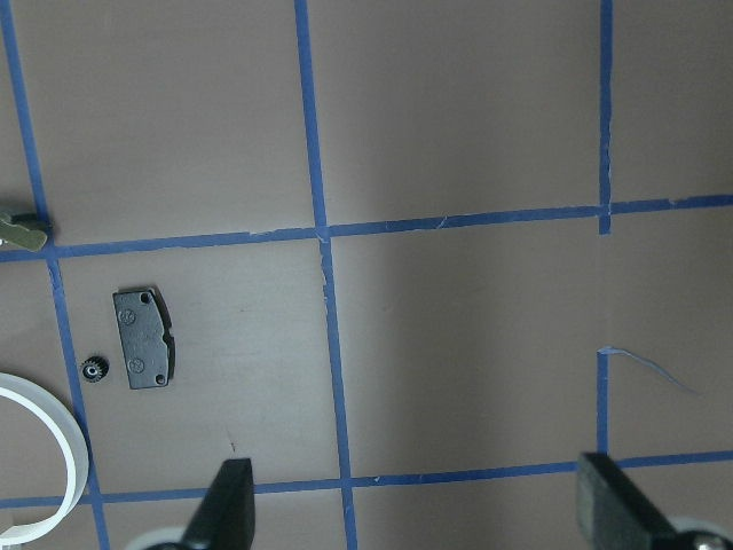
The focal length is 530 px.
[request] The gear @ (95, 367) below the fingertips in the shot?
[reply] no
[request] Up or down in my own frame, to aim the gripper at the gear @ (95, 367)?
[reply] down
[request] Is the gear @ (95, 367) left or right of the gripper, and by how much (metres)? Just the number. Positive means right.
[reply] -0.260
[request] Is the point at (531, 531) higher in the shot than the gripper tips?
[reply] no
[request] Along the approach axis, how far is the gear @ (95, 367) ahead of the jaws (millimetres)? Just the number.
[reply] 308
